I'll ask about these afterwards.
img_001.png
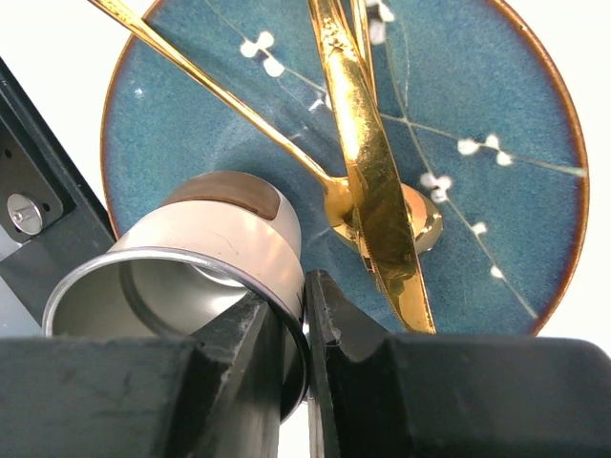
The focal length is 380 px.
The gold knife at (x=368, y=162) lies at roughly 13.1 centimeters from the camera.
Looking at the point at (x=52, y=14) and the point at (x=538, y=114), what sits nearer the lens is the point at (x=538, y=114).
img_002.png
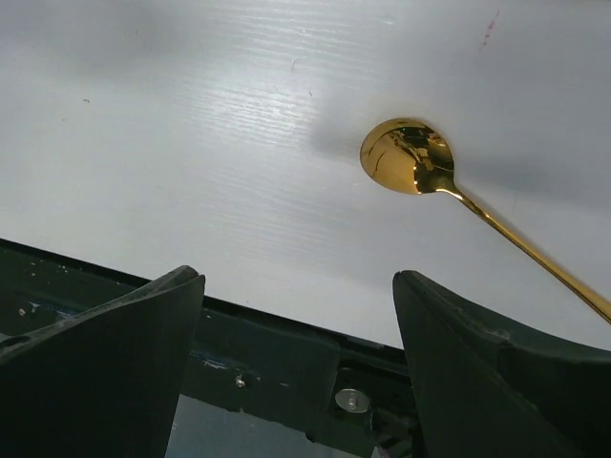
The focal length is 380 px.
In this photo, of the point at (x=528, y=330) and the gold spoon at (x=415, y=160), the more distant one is the gold spoon at (x=415, y=160).
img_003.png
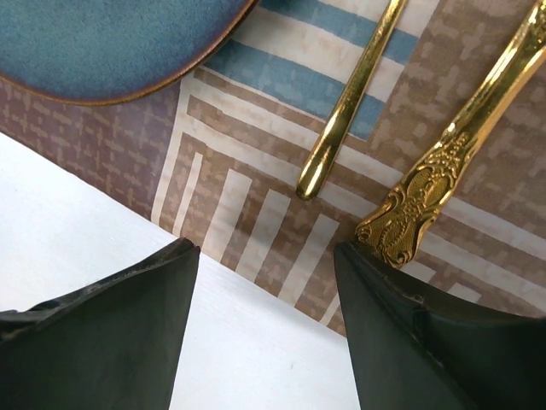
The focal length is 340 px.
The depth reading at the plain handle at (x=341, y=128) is 12.8 centimeters.
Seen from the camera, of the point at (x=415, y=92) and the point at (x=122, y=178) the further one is the point at (x=122, y=178).
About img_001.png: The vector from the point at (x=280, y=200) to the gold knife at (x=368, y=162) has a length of 4.3 centimeters.
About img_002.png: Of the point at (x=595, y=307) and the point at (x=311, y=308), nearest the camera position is the point at (x=595, y=307).
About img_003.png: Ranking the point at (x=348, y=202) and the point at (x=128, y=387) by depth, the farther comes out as the point at (x=348, y=202).
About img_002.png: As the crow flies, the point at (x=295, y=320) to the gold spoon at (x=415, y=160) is 15.7 centimeters.
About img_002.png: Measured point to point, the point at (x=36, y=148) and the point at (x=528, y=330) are 32.6 centimeters apart.
